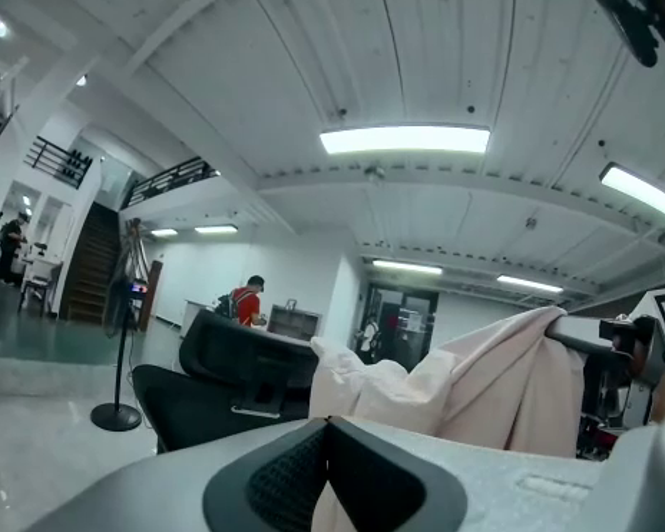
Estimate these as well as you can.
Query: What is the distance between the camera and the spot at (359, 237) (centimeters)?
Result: 406.3
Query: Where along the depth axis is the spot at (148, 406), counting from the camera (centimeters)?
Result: 30.9
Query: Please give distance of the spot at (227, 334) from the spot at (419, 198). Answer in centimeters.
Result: 275.4
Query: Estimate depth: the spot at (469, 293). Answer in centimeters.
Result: 444.3
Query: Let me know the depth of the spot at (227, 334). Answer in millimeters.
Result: 341
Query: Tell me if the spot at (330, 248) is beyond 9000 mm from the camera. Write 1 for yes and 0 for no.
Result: 0
